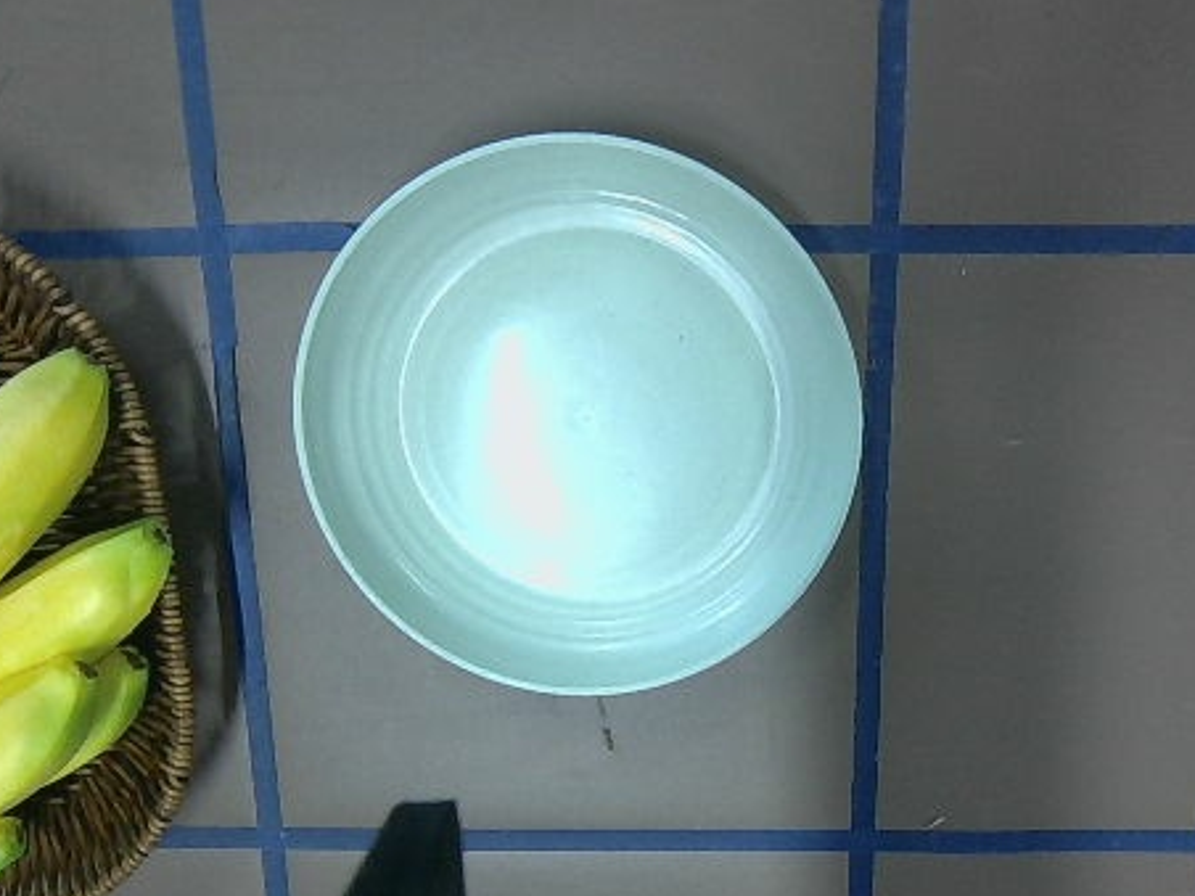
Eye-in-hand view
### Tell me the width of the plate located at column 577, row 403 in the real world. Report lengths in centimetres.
19.7

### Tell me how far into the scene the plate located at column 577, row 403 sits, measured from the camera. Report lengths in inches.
17.7

